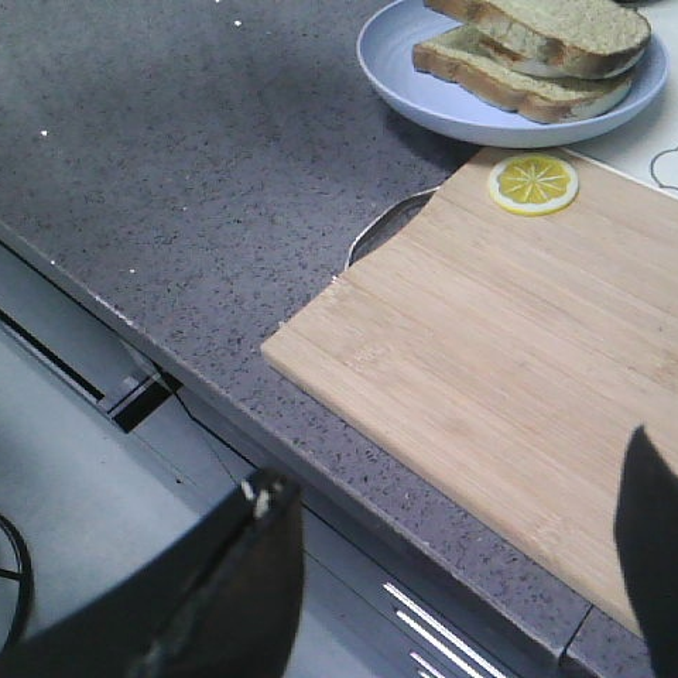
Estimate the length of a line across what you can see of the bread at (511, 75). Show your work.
Real size: about 15.2 cm
Endpoints: (414, 47), (612, 105)
Size in pixels = sqrt((612 - 414)^2 + (105 - 47)^2) = 206 px
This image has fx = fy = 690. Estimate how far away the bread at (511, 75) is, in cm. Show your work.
Depth = focal length * real size / size in pixels = 690 * 15.2 / 206 = 50.9 cm
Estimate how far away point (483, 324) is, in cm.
38.8
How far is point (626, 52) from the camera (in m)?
0.469
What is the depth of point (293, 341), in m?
0.388
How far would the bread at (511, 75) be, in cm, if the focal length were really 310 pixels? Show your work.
Depth = focal length * real size / size in pixels = 310 * 15.2 / 206 = 22.9 cm
